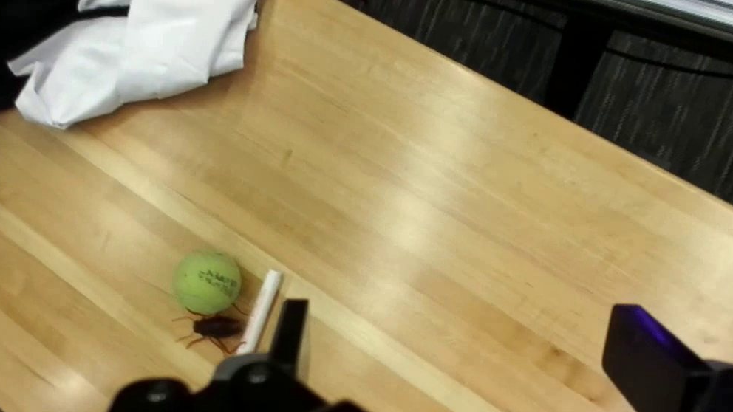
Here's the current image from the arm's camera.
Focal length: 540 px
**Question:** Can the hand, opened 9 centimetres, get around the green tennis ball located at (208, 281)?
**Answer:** Yes.

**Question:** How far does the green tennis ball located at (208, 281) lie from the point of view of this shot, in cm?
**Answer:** 50.6 centimetres.

